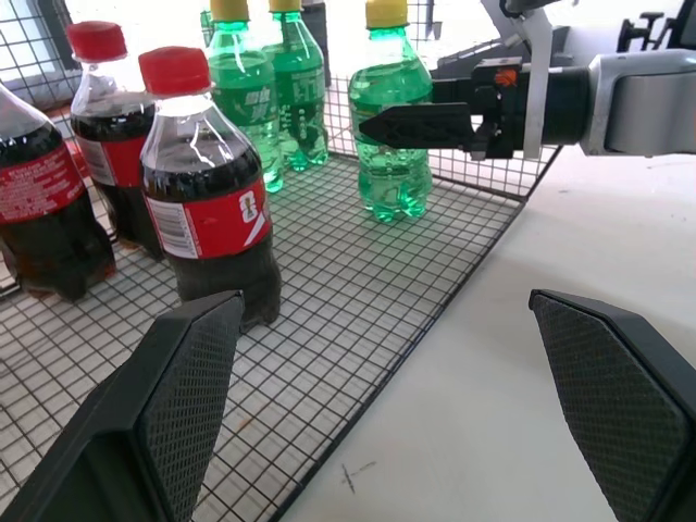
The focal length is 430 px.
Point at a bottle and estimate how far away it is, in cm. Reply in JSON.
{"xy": [203, 189], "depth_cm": 20.8}
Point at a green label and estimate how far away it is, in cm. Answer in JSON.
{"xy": [247, 108], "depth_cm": 34.9}
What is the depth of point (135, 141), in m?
0.272
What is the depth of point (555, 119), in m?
0.263
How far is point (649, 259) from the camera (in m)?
0.308
